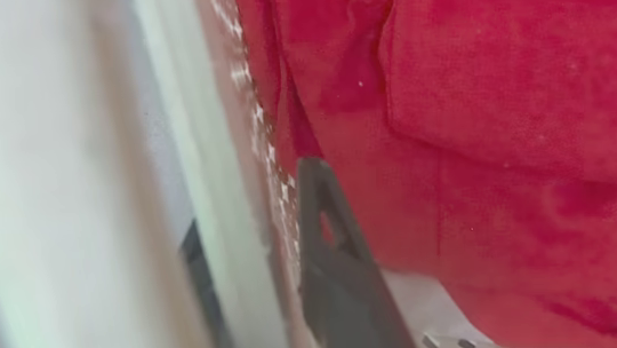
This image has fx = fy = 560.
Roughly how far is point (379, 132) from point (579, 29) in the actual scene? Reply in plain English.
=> It's about 70 mm.
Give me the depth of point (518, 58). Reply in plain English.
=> Looks like 176 mm.
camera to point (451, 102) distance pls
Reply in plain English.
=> Close to 180 mm.
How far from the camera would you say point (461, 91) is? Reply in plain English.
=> I'd say 179 mm.
